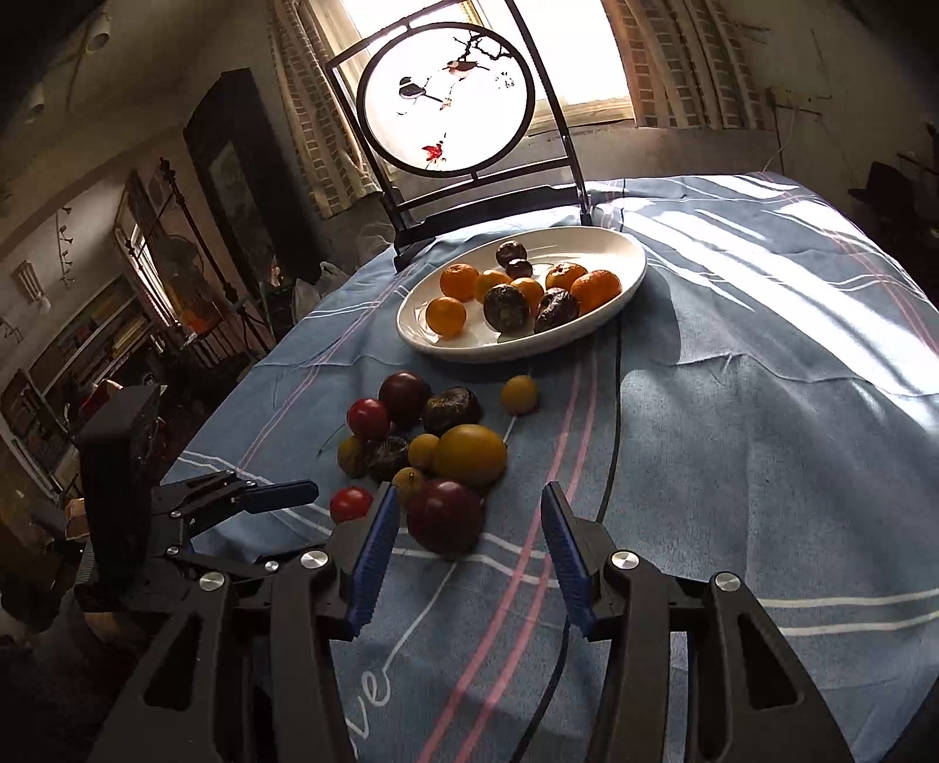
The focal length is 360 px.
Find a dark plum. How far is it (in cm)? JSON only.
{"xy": [446, 516], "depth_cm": 16.5}
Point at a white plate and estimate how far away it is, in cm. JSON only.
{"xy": [469, 352], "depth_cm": 26.2}
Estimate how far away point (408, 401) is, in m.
0.26
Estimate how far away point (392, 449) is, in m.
0.23
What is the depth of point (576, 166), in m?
0.46
